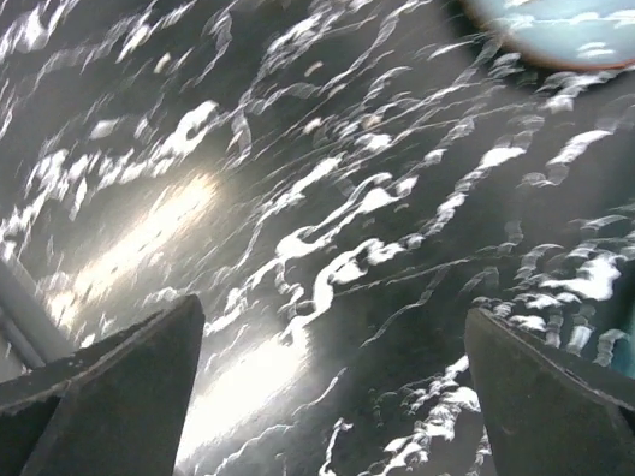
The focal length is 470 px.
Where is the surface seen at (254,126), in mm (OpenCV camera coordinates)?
(-51, -90, 388)

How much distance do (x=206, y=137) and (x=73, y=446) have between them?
13.12 inches

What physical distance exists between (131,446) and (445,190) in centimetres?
32.1

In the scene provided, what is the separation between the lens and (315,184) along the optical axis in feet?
1.248

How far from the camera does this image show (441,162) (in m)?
0.379

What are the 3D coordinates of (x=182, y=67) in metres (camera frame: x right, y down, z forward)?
(-0.111, -0.140, 0.396)

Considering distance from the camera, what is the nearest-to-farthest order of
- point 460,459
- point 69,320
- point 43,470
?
point 43,470
point 460,459
point 69,320

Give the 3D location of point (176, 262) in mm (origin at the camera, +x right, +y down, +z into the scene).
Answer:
(-112, 20, 377)

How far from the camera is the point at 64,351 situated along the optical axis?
373 mm

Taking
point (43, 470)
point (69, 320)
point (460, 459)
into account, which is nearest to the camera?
point (43, 470)

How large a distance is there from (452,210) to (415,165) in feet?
0.155

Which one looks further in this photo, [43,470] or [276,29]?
[276,29]

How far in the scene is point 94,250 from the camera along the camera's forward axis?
1.247 feet

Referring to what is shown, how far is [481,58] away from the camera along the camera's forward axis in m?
0.389

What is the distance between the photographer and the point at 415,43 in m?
0.392

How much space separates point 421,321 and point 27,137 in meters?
0.352

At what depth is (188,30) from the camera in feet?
1.313

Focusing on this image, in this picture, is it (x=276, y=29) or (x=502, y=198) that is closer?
(x=502, y=198)

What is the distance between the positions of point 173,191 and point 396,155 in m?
0.181

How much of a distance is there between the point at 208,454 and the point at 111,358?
0.982 ft

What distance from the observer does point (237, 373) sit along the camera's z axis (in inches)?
14.34

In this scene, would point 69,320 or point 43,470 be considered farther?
point 69,320

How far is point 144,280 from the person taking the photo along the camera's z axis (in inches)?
14.79
